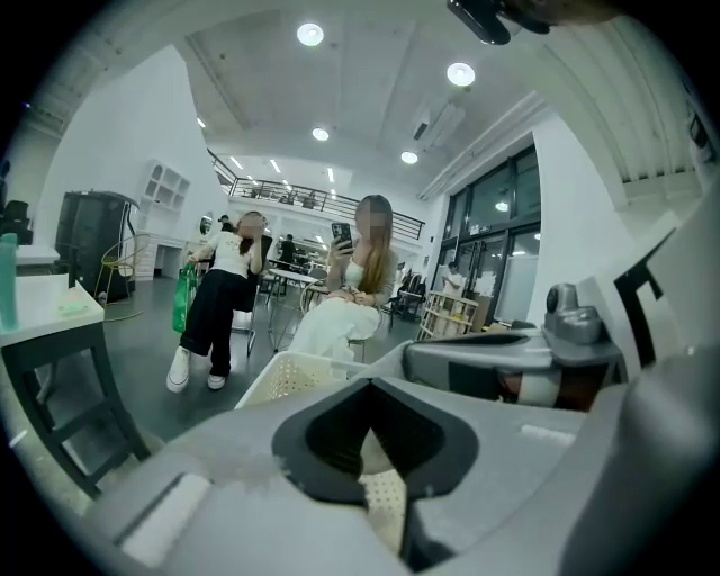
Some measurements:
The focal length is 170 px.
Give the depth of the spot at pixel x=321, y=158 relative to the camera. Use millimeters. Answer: 4719
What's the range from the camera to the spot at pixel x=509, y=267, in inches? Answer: 102.0
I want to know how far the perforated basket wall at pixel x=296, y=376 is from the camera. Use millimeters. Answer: 259
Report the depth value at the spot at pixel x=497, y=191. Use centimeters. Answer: 297.6
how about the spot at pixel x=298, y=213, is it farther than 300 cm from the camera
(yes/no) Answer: Yes.
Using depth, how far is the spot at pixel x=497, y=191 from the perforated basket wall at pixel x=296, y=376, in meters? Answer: 4.852
